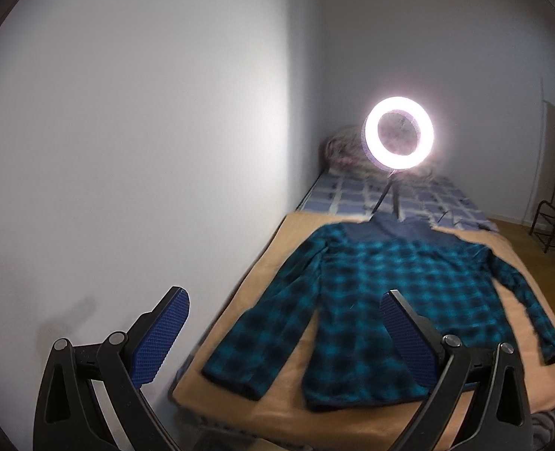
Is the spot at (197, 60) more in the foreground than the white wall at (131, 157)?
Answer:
no
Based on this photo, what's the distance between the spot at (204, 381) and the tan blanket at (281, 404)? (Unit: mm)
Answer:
distance from the spot at (204, 381) to the tan blanket at (281, 404) is roughly 135mm
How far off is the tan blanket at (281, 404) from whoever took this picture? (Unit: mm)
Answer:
The tan blanket at (281, 404) lies at roughly 278mm from the camera.
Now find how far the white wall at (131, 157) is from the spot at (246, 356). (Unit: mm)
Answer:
A straight line from the spot at (246, 356) to the white wall at (131, 157) would be 354mm long.
